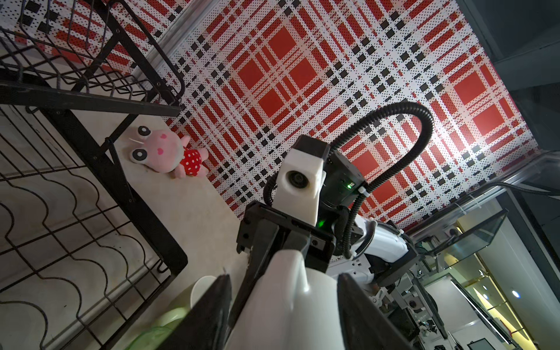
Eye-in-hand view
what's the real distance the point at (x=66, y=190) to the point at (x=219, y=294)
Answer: 16.1 in
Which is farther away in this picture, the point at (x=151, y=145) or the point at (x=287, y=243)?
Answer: the point at (x=151, y=145)
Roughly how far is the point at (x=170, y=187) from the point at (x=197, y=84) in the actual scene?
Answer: 15.1 in
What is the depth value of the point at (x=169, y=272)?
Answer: 15.3 in
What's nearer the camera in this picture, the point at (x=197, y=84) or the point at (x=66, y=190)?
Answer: the point at (x=66, y=190)
